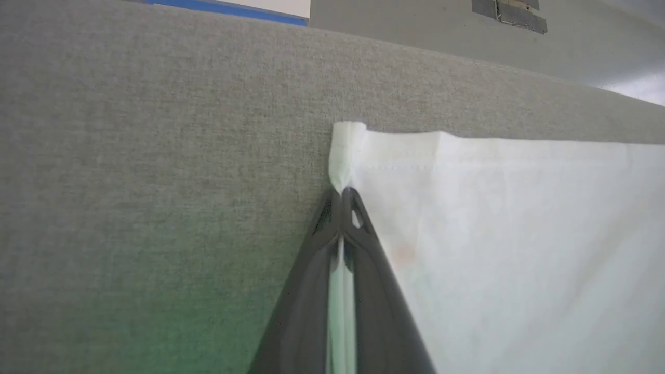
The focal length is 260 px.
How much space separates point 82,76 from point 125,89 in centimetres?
1.7

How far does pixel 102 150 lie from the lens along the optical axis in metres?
0.086

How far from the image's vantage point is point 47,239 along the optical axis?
0.264 ft

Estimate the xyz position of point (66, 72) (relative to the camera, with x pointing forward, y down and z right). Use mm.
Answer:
(89, -39, -97)

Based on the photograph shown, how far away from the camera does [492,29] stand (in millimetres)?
603

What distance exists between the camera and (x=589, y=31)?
2.236 feet

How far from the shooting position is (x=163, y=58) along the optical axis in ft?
0.320

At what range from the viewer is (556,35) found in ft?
2.132

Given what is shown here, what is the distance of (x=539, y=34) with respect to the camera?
0.636 metres

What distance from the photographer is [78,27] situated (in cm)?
9.3

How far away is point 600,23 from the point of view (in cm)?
69.7

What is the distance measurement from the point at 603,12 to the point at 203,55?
1149mm

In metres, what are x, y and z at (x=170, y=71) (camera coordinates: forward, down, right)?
(0.097, -0.041, -0.062)

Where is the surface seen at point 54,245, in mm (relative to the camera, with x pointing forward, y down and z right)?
(78, 22, -89)
